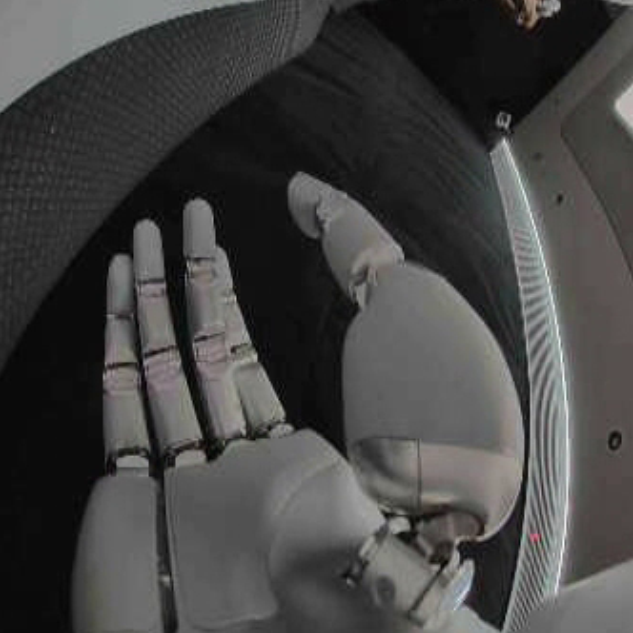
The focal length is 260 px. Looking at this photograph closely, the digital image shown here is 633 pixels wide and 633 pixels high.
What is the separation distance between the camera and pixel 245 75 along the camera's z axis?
33.9cm

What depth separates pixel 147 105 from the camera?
182 millimetres

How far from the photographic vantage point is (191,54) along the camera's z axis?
191mm

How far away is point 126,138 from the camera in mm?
180

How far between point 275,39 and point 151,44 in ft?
1.007

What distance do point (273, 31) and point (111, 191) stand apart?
1.120 ft

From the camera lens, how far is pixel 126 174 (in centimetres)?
21.3

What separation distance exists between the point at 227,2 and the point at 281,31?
214 millimetres

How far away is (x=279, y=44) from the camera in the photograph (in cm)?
37.5

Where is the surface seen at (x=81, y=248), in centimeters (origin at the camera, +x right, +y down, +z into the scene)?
(-24.9, -5.2, 19.4)

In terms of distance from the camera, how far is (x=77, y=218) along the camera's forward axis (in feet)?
0.550

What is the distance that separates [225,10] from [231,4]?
0.037 ft

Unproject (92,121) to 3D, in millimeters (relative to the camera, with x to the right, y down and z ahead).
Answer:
(-177, -121, 128)

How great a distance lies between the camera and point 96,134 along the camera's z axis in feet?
0.459

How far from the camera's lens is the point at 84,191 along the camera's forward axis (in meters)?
0.162

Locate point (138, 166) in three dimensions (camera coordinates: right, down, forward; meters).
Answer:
(-0.203, -0.134, 0.226)
